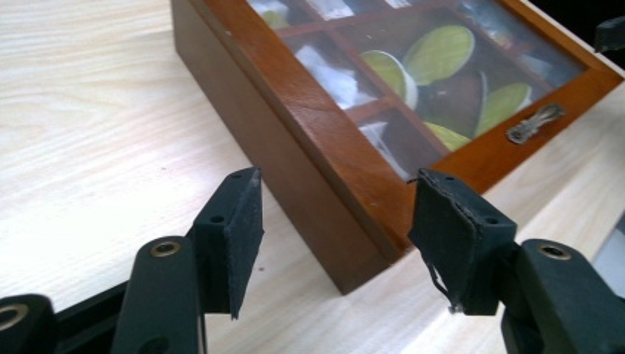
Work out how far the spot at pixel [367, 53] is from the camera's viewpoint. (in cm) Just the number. 19.0
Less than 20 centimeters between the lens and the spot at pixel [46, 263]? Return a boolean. True
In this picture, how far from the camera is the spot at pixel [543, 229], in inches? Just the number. 8.7
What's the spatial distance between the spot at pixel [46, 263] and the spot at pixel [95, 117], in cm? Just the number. 8.1
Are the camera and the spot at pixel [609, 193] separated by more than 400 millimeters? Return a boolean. False
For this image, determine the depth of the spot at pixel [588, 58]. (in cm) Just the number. 23.9
